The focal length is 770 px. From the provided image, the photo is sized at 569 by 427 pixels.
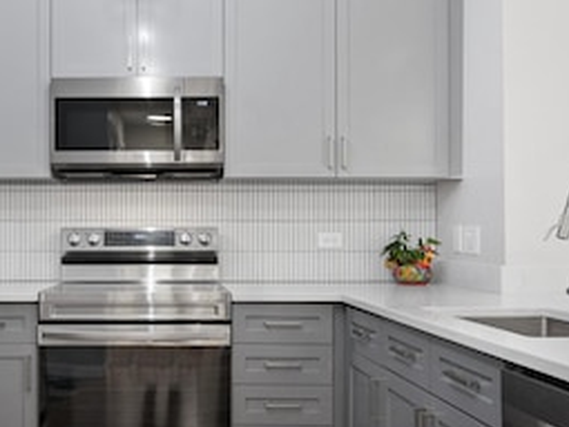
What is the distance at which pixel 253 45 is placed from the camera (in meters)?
3.53

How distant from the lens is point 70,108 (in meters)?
3.34

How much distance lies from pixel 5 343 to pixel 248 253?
128cm

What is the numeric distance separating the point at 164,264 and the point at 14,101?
40.5 inches

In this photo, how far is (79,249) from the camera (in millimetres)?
3606

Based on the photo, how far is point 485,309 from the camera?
8.55 feet

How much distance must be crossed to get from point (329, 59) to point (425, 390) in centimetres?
174

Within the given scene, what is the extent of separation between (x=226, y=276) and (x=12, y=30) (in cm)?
153

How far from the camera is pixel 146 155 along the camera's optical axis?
338 cm

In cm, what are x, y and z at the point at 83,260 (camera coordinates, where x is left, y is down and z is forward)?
(96, 22, 360)

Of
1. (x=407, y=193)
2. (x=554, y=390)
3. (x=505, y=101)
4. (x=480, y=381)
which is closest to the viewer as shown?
(x=554, y=390)

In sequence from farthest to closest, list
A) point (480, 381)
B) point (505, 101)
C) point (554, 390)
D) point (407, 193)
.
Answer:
1. point (407, 193)
2. point (505, 101)
3. point (480, 381)
4. point (554, 390)

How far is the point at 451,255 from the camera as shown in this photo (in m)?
3.73

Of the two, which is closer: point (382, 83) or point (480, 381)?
point (480, 381)

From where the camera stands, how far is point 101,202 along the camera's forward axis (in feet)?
12.0

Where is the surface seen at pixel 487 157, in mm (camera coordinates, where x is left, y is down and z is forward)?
(-806, -226, 3338)

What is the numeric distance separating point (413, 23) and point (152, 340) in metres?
1.85

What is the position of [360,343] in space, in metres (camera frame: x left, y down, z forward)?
(-0.28, 0.50, 3.04)

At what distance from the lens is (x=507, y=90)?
3192 mm

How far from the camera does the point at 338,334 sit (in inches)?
128

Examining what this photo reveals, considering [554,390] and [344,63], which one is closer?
[554,390]

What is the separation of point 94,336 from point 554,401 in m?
1.90
